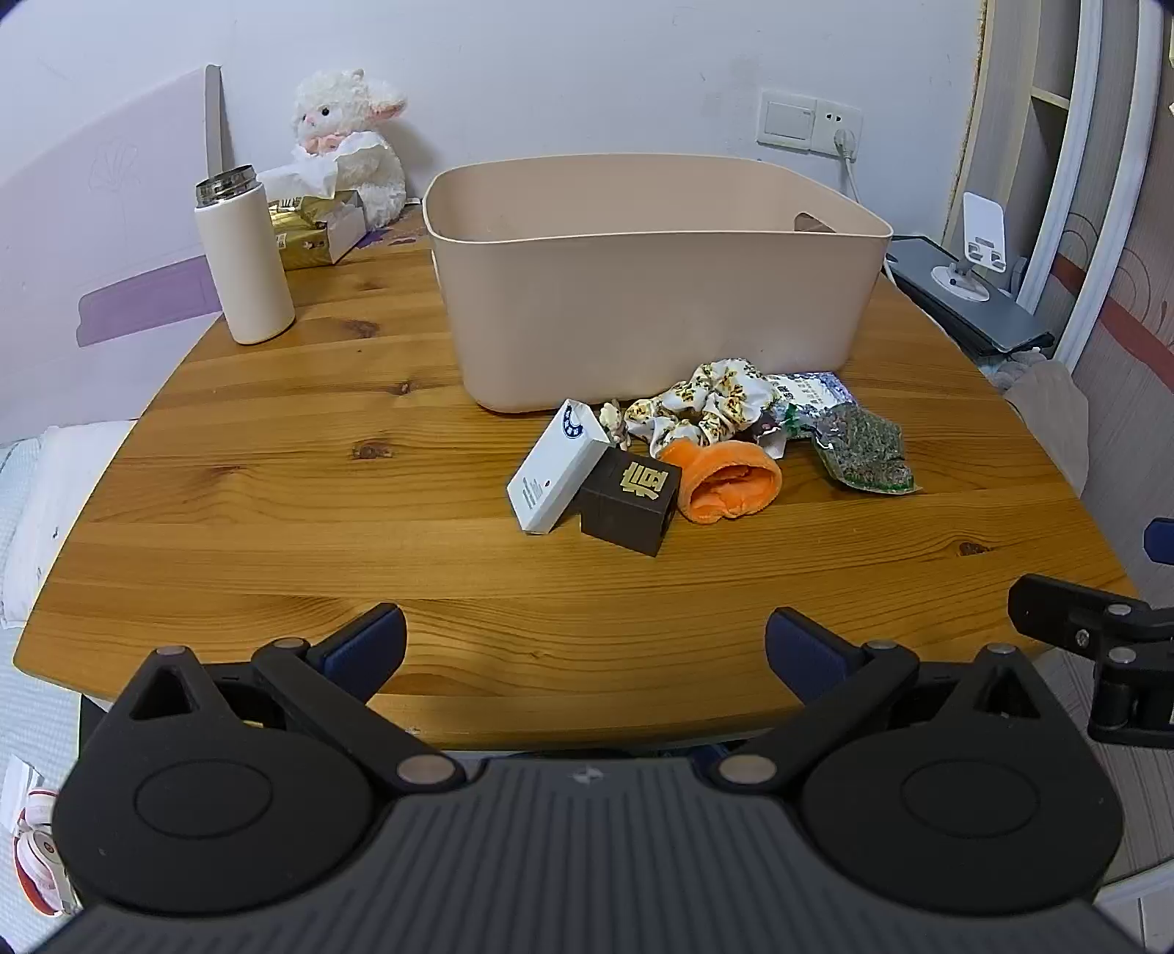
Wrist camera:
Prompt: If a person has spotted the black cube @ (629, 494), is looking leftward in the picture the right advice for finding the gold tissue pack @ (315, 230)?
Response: Yes.

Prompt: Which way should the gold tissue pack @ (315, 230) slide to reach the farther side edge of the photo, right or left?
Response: Right.

